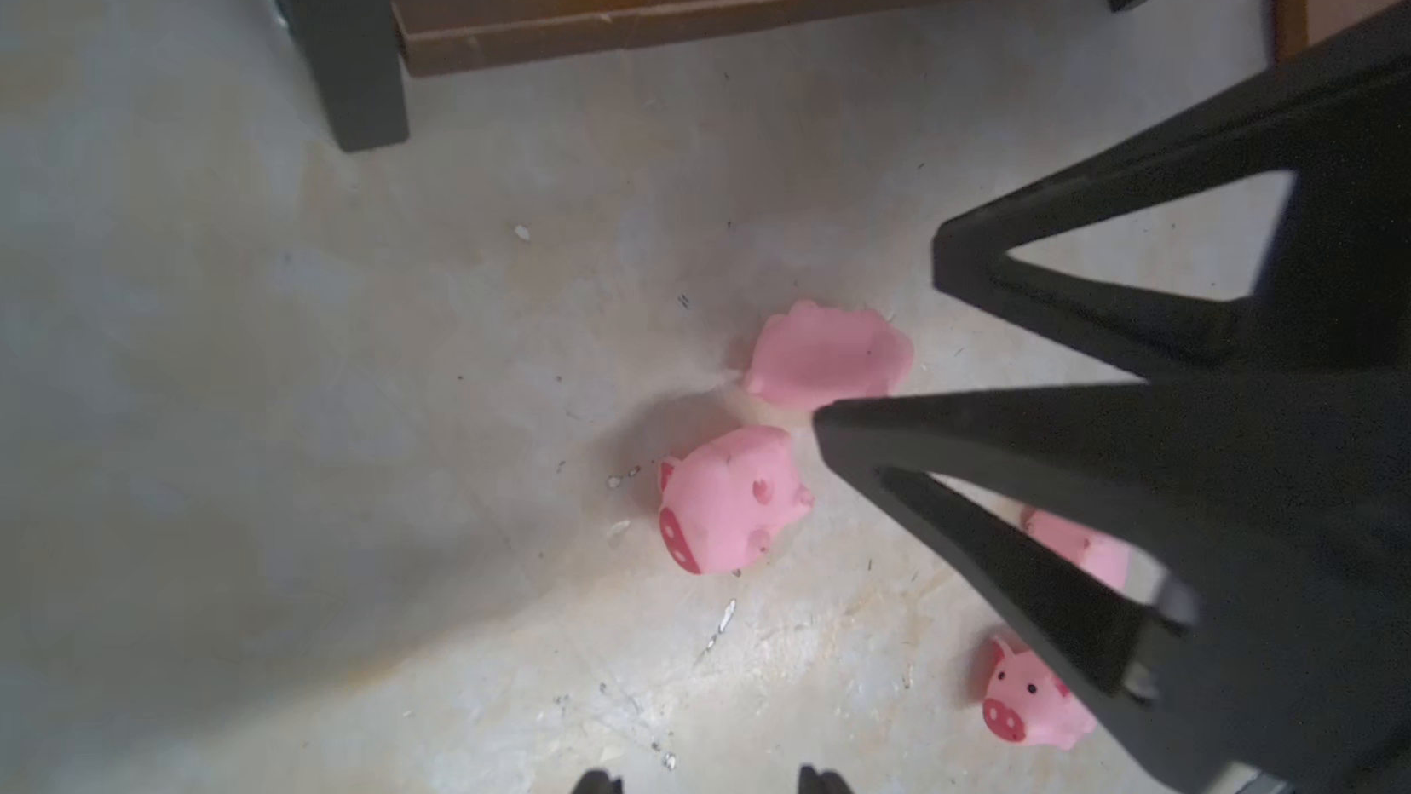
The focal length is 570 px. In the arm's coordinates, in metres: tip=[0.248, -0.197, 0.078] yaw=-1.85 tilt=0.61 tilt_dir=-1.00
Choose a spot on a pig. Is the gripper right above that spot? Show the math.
Pig: at (734, 491)
Spot straight below the gripper: (587, 650)
Gap right in the picture ≈ 0.029 m
Gap up in the picture ≈ 0.042 m
Picture right, in the arm's axes = (cos(yaw), sin(yaw)) = (cos(-1.85), sin(-1.85)) = (-0.276, -0.961)
Picture up, in the arm's axes = (-sin(yaw), cos(yaw)) = (0.961, -0.276)
Move = gap right × picture right + gap up × picture up = 0.029 × (-0.276, -0.961) + 0.042 × (0.961, -0.276) = (0.032, -0.039) m
Goal = tip + move = (0.248, -0.197) + (0.032, -0.039) = (0.280, -0.236) m
Distance to move = √(0.032² + (-0.039)²) = 0.050 m
Lined up (within 0.02 m)? 0.050 ≥ 0.02, so no
